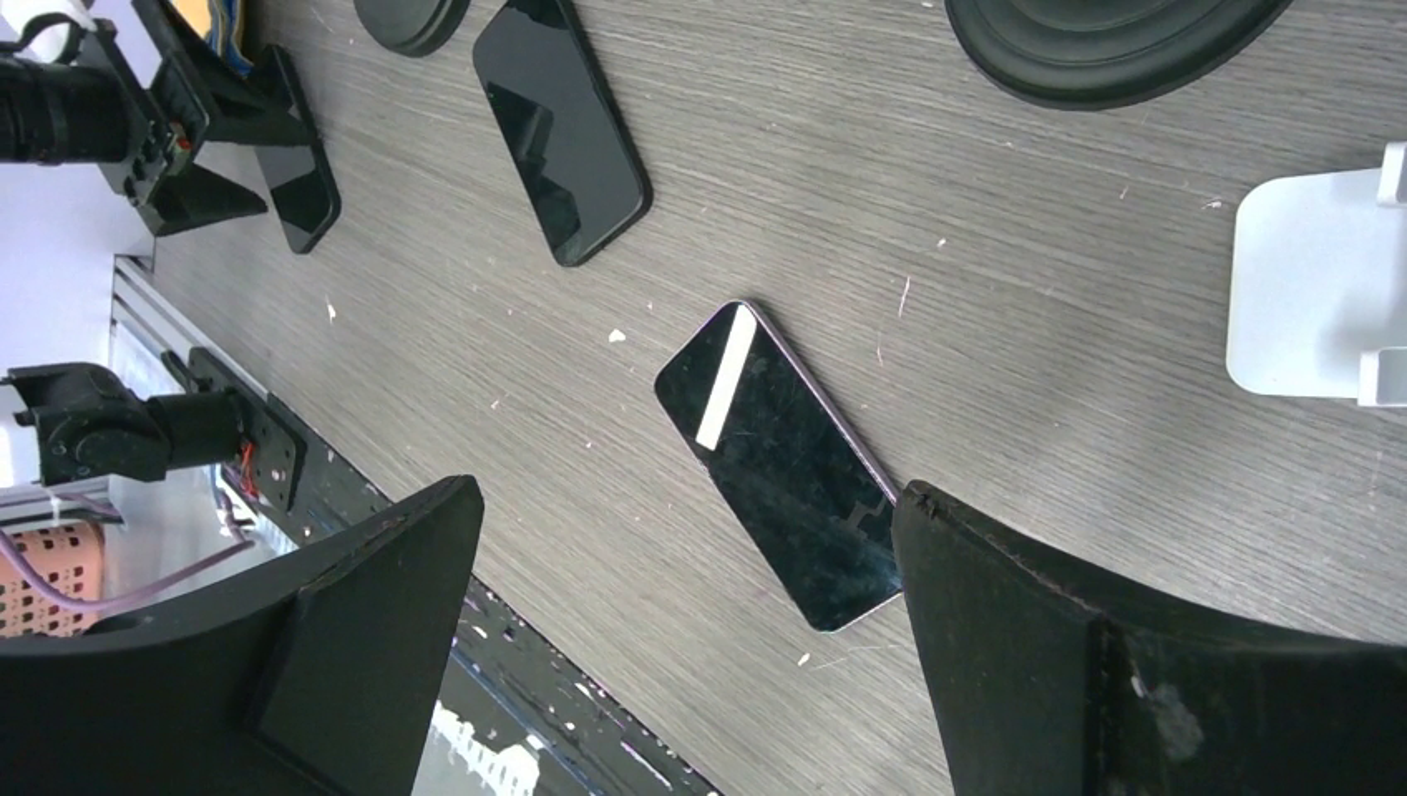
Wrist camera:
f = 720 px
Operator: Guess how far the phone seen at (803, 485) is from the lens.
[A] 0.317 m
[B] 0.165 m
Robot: A
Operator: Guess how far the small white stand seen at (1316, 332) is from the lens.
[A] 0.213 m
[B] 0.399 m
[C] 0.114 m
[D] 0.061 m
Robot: A
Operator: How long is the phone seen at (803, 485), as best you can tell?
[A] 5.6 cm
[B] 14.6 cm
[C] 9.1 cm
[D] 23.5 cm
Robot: B
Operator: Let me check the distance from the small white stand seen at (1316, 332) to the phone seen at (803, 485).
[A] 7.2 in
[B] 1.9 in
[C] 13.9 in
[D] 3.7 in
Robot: A
